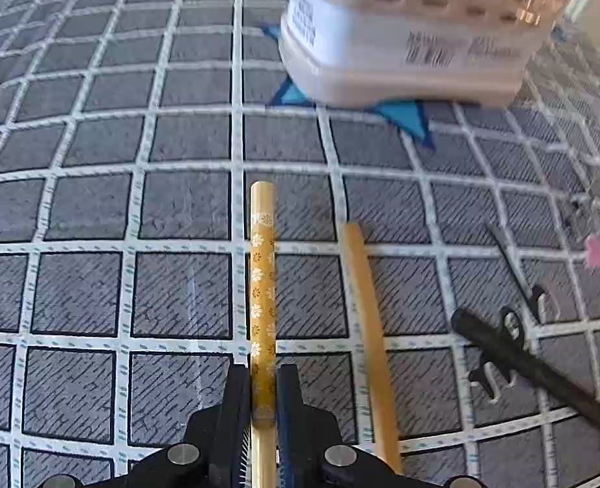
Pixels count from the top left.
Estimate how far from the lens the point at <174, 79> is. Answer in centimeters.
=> Close to 19.7 cm.
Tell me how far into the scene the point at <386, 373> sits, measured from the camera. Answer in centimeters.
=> The depth is 13.6 cm.
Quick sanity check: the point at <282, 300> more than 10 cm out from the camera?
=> Yes
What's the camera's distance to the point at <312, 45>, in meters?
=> The point at <312, 45> sits about 0.183 m away.
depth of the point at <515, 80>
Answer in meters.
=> 0.215 m.
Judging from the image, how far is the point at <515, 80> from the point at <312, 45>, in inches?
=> About 5.3 in apart.
